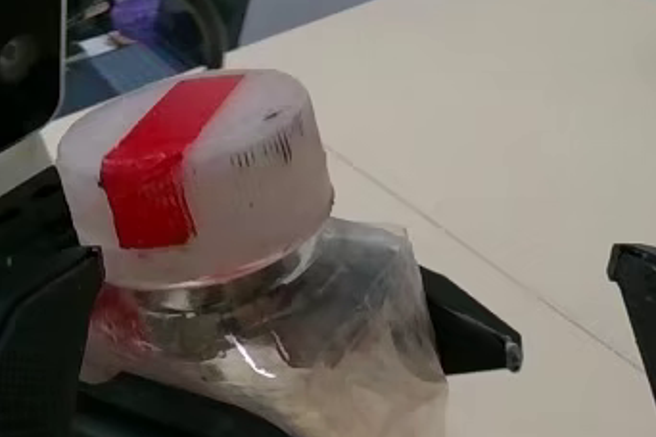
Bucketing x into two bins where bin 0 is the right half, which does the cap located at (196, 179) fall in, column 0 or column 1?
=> Column 1
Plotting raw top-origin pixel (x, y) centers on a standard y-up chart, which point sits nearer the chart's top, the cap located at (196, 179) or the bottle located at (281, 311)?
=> The bottle
